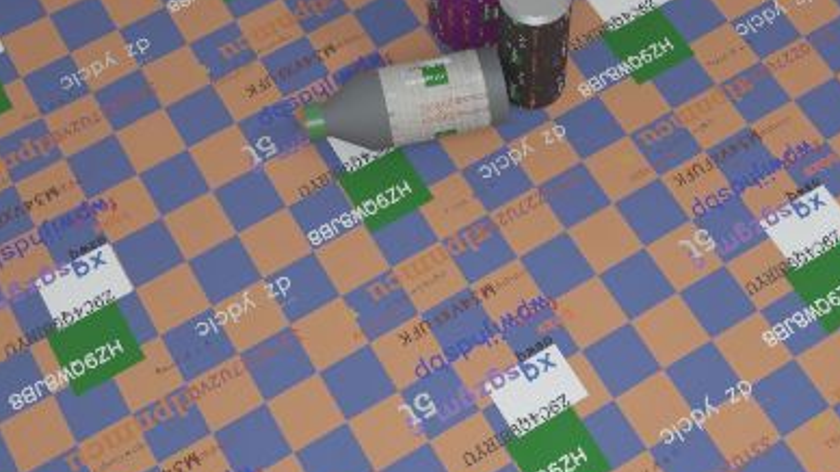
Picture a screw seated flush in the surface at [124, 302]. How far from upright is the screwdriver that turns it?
0 deg.
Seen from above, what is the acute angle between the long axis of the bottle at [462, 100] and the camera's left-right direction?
12 deg.
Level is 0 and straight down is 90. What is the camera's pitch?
66 deg.
